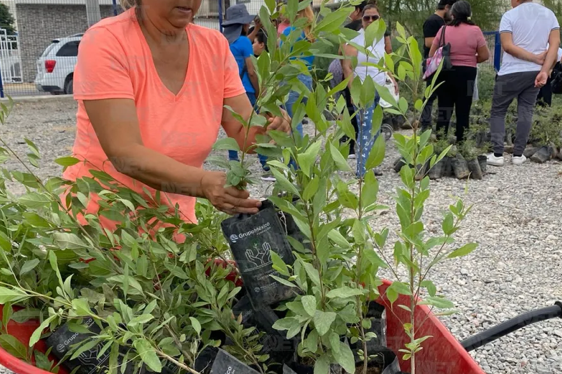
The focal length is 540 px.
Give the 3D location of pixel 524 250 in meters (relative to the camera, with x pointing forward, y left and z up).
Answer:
(4.04, -1.79, -0.47)

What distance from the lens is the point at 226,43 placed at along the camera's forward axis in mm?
1834

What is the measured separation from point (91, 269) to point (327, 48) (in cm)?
78

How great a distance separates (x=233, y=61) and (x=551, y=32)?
4991 millimetres

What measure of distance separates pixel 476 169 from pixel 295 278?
5.20 m

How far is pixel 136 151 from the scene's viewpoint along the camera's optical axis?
1.39 metres

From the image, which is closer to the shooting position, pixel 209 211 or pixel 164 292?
pixel 164 292

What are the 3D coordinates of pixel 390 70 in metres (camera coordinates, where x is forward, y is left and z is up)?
(1.23, -0.25, 0.27)

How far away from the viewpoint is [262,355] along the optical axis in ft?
4.19

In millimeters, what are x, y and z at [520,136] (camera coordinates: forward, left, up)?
(6281, -2742, 586)

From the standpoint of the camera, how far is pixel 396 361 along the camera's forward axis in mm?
1290

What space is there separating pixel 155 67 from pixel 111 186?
398 millimetres

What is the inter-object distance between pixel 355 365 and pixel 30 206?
0.87m

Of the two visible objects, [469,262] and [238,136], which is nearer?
[238,136]

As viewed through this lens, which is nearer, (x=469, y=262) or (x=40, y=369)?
(x=40, y=369)

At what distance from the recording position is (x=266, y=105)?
4.18 ft

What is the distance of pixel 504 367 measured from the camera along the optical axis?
8.67 ft

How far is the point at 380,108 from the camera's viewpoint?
3.36 feet

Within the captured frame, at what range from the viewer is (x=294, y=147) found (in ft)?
3.87

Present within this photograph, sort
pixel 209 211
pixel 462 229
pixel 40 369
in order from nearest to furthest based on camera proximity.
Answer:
pixel 40 369 < pixel 209 211 < pixel 462 229

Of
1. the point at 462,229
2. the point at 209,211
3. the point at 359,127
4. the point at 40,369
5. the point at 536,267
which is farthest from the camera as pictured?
the point at 462,229

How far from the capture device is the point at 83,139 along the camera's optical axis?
5.27 feet

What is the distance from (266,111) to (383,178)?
15.3 feet
